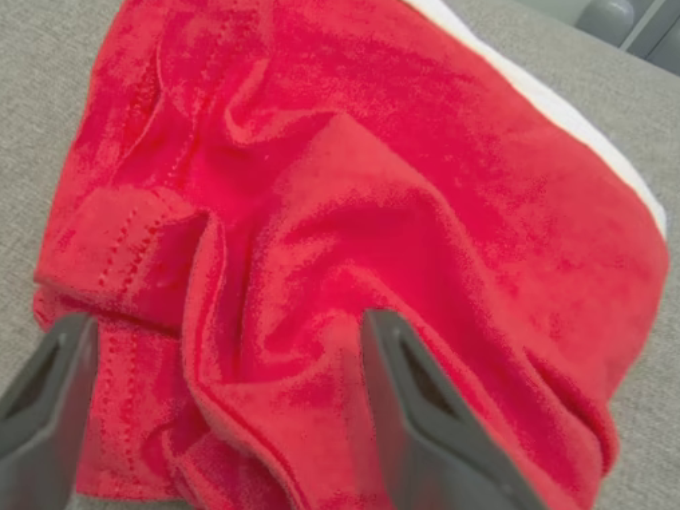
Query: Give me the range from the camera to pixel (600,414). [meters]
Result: about 0.152 m
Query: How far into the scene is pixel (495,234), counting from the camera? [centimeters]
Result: about 17.1 cm
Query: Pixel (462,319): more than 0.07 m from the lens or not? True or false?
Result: true
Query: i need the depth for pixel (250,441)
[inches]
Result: about 4.5 in
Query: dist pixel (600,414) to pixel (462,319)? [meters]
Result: about 0.037 m
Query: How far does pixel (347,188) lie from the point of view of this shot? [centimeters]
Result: about 13.9 cm
